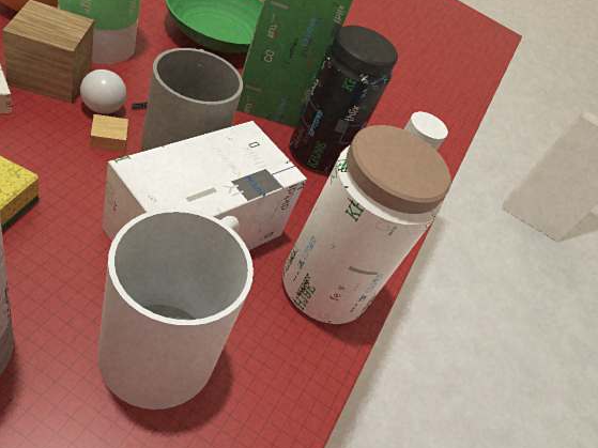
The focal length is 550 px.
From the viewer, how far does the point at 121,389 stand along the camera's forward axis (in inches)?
13.54

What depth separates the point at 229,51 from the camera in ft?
2.03

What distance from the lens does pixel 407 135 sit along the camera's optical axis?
375mm

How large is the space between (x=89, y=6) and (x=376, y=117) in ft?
1.09

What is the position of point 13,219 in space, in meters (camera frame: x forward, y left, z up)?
(0.407, 0.211, 0.003)

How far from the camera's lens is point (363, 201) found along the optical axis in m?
0.34

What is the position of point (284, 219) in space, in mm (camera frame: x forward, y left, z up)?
(463, 13, 4)

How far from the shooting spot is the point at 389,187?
1.090ft

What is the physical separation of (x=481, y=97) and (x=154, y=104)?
20.11 inches

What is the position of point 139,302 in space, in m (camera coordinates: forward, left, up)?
(0.388, 0.112, -0.055)

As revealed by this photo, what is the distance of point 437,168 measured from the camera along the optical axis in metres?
0.36

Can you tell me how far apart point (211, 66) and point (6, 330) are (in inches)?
10.70

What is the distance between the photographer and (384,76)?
0.48 m

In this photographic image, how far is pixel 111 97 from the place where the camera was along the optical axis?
1.607 ft

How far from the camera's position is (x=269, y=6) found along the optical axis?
492 mm

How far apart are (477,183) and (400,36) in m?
1.08

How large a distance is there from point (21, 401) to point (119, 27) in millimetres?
362
